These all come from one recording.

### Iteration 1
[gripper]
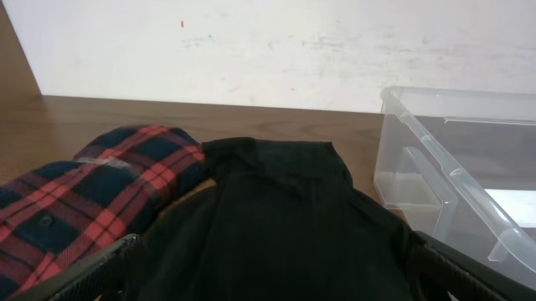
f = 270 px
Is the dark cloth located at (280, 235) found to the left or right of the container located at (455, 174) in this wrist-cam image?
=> Left
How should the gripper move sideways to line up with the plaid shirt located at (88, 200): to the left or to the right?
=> Left
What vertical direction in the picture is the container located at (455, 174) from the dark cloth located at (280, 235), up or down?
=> Up
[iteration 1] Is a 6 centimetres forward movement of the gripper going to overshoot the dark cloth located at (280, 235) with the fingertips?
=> No

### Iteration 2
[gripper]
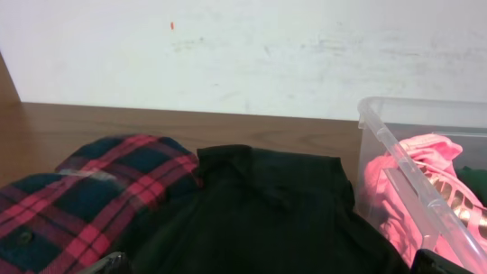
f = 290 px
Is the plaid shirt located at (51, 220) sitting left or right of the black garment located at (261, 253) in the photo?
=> Left
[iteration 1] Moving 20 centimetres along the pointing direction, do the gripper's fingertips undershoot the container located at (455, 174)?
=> No
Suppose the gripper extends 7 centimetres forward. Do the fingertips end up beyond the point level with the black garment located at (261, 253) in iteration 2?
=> No
